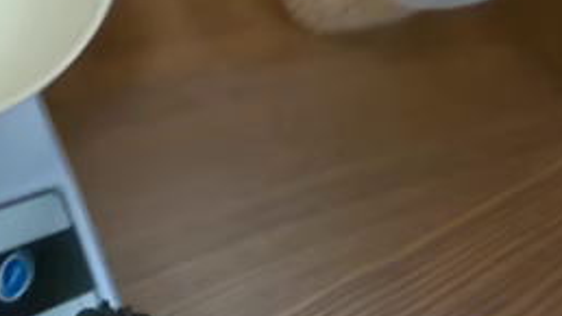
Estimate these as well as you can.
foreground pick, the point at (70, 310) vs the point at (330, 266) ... The point at (70, 310).
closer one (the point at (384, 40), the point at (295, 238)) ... The point at (295, 238).
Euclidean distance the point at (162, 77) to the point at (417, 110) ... 7 in.
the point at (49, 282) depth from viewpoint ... 9 in.
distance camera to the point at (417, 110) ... 17 in.
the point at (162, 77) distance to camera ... 13 in.
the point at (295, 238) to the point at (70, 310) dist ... 5 in.
